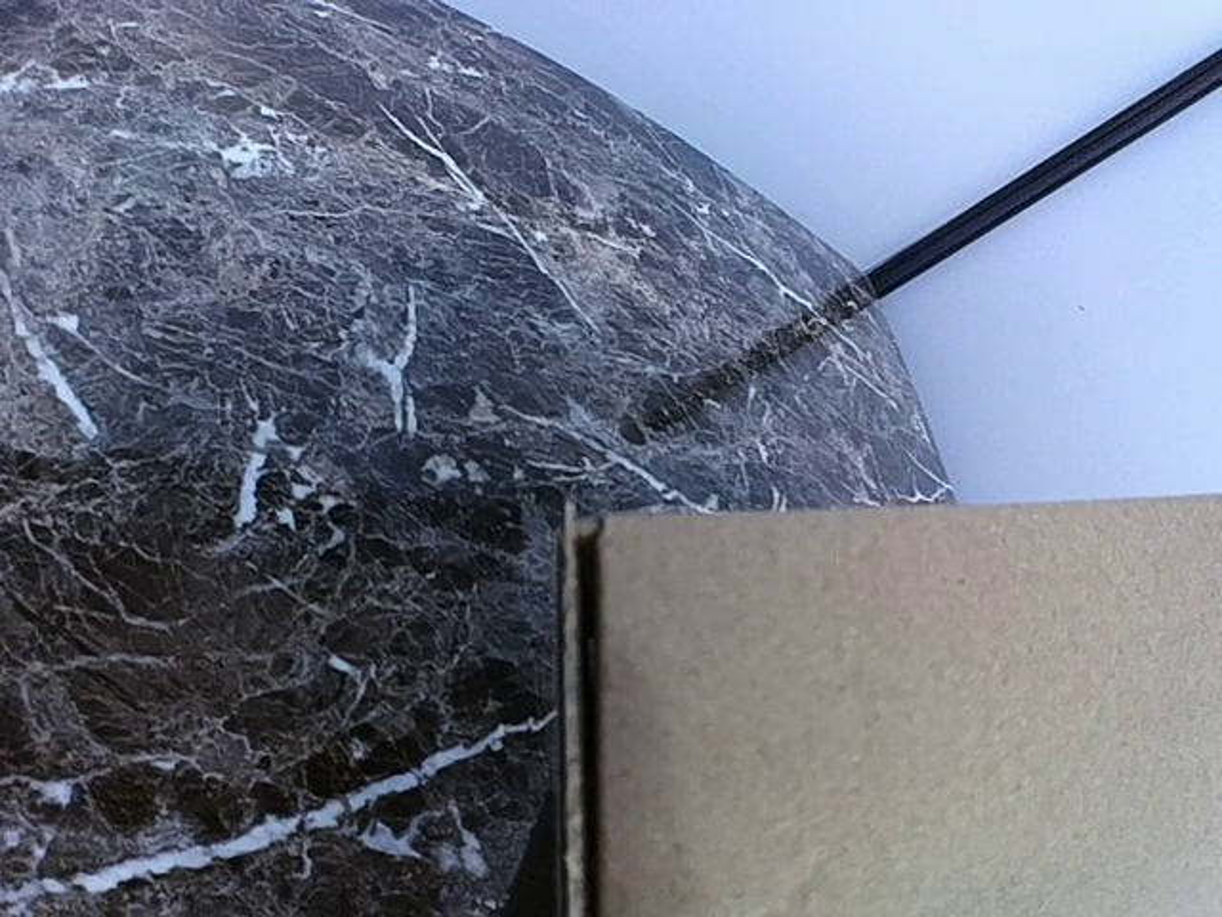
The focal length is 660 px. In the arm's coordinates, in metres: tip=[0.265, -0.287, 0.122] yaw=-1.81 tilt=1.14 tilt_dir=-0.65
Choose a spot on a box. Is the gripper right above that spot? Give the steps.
Box: pixel (923, 711)
Spot straight below the gripper: (610, 808)
Gap right in the image ~ -0.016 m (measured parallel to the ground, though from here the point appears right of the landing spot)
Gap up in the image ~ 0.004 m
Image right, in the arm's axes = (cos(yaw), sin(yaw)) = (cos(-1.81), sin(-1.81)) = (-0.237, -0.972)
Image up, in the arm's axes = (-sin(yaw), cos(yaw)) = (0.972, -0.237)
Move = gap right * image right + gap up * image up = -0.016 * (-0.237, -0.972) + 0.004 * (0.972, -0.237) = (0.008, 0.015) m
Goal = tip + move = (0.265, -0.287) + (0.008, 0.015) = (0.273, -0.272) m
Distance to move = sqrt(0.008**2 + 0.015**2) = 0.017 m
Lined up (within 0.02 m)? 0.017 < 0.02, so yes
